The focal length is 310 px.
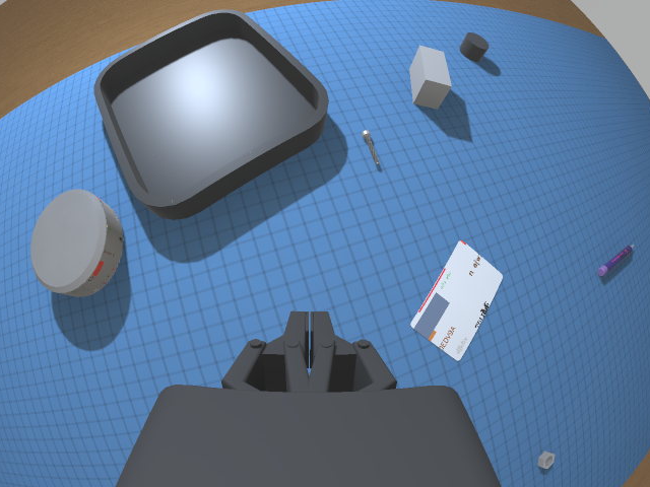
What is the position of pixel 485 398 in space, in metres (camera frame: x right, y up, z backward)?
(0.136, -0.128, -0.214)

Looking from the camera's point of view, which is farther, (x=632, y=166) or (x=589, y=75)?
(x=589, y=75)

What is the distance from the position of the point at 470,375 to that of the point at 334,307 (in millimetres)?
127

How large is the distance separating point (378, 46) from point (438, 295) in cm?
27.4

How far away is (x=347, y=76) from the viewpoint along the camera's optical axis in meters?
0.28

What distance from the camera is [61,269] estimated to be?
0.561ft

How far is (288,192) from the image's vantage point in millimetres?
242

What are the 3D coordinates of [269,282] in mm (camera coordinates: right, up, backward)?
(-40, -28, -222)

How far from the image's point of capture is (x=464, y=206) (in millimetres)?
256

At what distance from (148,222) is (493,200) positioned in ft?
1.00

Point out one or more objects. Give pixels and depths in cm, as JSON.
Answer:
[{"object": "nut", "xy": [545, 460], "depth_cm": 19.3}, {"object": "cylinder", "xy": [473, 47], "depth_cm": 29.6}, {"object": "pen", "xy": [614, 261], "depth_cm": 25.5}, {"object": "block", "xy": [430, 77], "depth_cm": 24.7}, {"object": "card", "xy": [458, 301], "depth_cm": 23.2}, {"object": "bolt", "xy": [367, 136], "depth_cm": 25.7}]

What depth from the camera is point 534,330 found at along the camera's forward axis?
23.4 centimetres

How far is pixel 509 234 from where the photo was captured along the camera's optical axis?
0.836 feet

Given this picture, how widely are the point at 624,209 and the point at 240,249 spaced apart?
493 mm

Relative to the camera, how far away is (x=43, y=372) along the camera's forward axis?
17.6 centimetres

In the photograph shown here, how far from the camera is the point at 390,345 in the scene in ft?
0.72

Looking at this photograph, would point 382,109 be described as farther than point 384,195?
Yes
